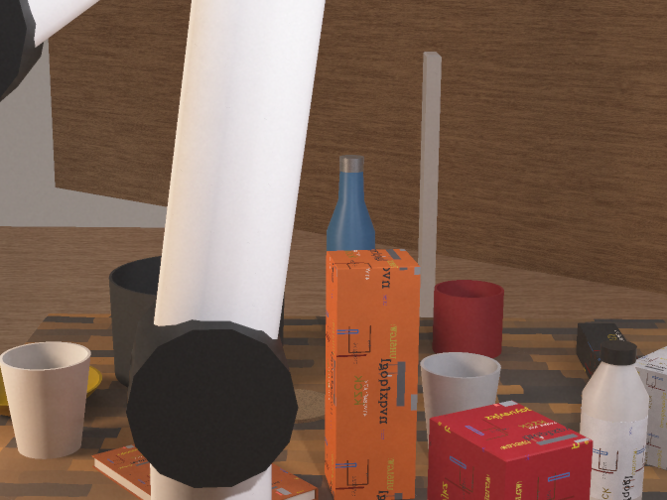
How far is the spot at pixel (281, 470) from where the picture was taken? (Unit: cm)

Roughly 111 cm.

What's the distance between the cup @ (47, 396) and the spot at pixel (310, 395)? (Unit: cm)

Estimated: 31 cm.

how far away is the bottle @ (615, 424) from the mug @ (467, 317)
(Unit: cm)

About 42 cm, straight-line.

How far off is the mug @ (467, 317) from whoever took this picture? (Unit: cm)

144 cm from the camera.

